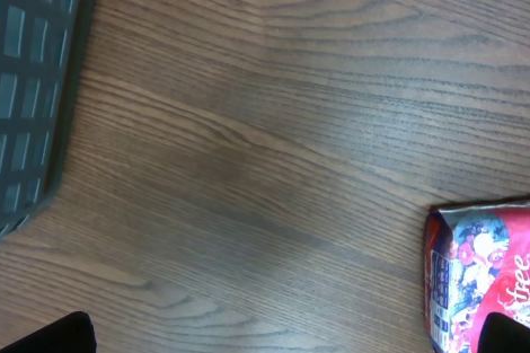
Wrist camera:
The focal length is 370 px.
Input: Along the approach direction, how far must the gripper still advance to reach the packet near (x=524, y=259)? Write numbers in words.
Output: five inches
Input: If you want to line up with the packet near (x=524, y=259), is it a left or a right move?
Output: right
